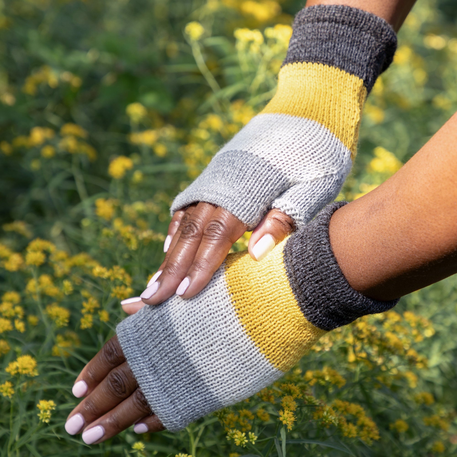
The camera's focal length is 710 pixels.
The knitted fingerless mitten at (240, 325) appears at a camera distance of 53.8cm.
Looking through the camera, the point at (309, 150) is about 59.8cm away.
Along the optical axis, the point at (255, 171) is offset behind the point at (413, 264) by 10.2cm.
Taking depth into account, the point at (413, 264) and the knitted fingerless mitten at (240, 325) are 13.9cm apart.
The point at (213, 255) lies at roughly 55.0cm from the camera.
